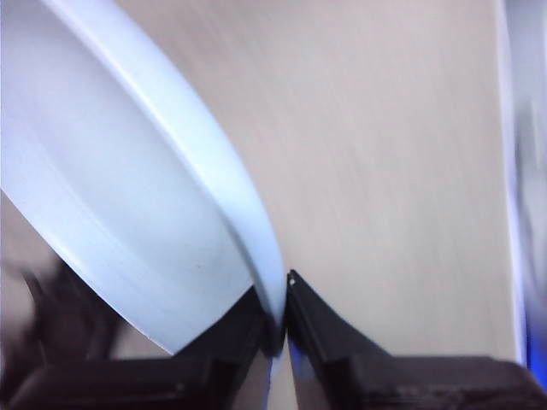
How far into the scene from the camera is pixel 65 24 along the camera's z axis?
0.209 ft

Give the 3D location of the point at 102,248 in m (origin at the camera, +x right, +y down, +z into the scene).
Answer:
(-0.084, 0.020, 0.185)

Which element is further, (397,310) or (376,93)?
(376,93)

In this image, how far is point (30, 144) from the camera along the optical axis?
0.165 m

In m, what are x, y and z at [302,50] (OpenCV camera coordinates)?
(0.029, -0.197, 0.495)

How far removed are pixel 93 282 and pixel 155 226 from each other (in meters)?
0.051

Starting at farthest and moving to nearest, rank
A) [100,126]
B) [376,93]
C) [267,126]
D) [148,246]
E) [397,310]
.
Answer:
[267,126]
[376,93]
[397,310]
[148,246]
[100,126]

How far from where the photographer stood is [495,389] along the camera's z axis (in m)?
0.052

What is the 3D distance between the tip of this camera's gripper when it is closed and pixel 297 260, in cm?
24.5

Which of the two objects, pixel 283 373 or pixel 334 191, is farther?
pixel 334 191

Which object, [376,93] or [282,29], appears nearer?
[376,93]

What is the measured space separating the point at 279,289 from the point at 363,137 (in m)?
0.332

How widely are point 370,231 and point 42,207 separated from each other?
10.57 inches

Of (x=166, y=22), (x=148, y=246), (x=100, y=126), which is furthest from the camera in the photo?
(x=166, y=22)

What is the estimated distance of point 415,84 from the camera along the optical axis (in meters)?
0.417

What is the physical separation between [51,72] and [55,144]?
0.039 meters

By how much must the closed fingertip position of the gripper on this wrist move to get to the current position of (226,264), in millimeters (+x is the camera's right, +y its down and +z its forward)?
(-21, -4, 20)

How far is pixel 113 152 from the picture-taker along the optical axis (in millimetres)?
147

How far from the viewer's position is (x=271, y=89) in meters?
0.489

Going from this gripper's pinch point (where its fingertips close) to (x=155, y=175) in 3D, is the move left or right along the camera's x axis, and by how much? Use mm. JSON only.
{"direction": "left", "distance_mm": 46}

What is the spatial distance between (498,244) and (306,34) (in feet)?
1.129

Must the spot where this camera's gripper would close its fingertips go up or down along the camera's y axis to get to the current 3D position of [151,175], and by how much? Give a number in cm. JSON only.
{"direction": "up", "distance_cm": 3.8}

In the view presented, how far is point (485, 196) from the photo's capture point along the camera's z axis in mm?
343

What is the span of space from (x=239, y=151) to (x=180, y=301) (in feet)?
1.007

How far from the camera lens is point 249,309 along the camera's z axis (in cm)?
10.1

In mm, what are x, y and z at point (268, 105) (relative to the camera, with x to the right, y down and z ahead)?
(-14, -124, 479)

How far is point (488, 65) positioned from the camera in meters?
0.396
